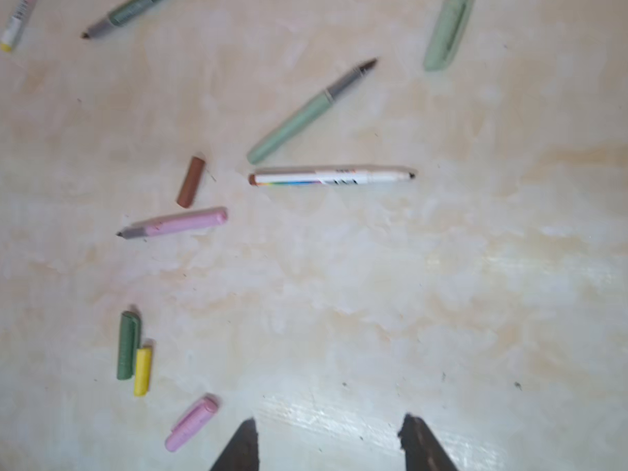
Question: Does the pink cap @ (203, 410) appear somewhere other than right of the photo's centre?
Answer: yes

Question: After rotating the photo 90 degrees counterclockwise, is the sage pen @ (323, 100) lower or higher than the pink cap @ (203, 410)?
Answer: higher

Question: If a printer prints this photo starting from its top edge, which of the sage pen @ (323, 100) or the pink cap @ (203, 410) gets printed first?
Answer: the sage pen

